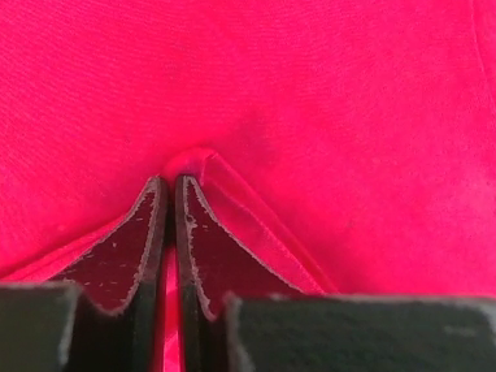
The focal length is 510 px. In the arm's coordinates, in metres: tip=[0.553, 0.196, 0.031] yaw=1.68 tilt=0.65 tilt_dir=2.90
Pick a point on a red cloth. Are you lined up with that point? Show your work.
Red cloth: at (236, 193)
Going straight down, the gripper lands at: (171, 184)
Gap right in the image ≈ 0.021 m
Gap up in the image ≈ -0.004 m
Image right, in the arm's axes = (cos(yaw), sin(yaw)) = (cos(1.68), sin(1.68)) = (-0.109, 0.994)
Image up, in the arm's axes = (-sin(yaw), cos(yaw)) = (-0.994, -0.109)
Move = gap right * image right + gap up * image up = 0.021 * (-0.109, 0.994) + (-0.004) * (-0.994, -0.109) = (0.002, 0.021) m
New position = tip + move = (0.553, 0.196) + (0.002, 0.021) = (0.555, 0.217) m
Length of the move = sqrt(0.002^2 + 0.021^2) = 0.021 m
Lined up (within 0.02 m)? 0.021 >= 0.02, so no
